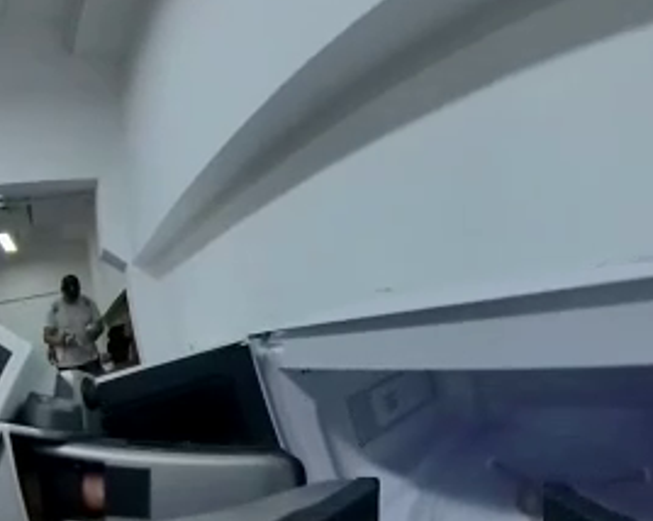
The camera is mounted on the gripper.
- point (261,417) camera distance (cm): 29
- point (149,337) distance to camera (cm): 280
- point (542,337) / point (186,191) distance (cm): 155
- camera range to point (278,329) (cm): 27
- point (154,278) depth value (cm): 279
